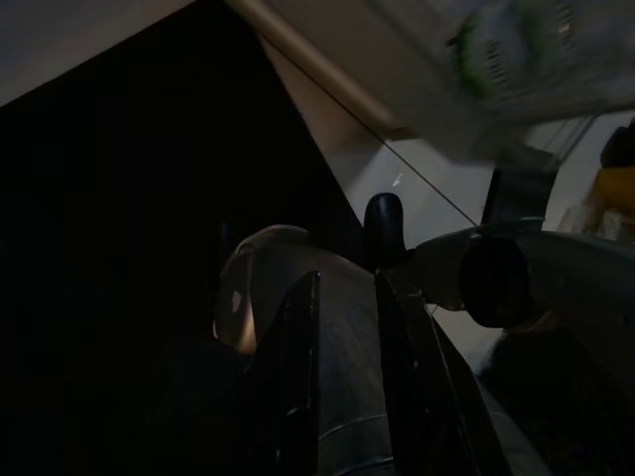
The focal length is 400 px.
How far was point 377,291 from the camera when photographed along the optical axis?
102mm

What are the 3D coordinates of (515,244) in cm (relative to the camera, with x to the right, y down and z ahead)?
(16.7, 0.7, 33.4)

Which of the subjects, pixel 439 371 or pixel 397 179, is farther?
pixel 397 179

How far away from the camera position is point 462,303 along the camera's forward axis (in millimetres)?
412

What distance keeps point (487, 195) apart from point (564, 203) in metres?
0.194

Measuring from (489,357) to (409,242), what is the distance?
1.085 feet

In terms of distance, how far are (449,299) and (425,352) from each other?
0.384 m

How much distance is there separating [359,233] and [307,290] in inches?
22.95

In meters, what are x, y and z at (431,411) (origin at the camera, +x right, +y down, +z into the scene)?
(0.019, 0.030, 0.067)

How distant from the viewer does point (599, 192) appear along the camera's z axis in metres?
0.834

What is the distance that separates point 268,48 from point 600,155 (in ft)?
2.354

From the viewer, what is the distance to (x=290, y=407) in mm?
67

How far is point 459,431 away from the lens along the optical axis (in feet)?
0.210

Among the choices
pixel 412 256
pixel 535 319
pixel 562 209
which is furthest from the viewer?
pixel 562 209

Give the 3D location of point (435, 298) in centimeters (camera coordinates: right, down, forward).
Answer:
(14.0, 7.4, 47.1)

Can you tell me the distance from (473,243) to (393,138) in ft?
1.083

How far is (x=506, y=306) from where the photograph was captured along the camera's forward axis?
0.346m

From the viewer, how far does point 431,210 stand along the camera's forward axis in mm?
717

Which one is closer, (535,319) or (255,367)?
(255,367)

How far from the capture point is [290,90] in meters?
0.598

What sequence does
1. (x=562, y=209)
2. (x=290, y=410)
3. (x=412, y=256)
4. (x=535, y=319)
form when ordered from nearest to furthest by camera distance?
(x=290, y=410), (x=535, y=319), (x=412, y=256), (x=562, y=209)

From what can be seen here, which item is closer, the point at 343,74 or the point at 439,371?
the point at 439,371

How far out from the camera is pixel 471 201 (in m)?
0.740
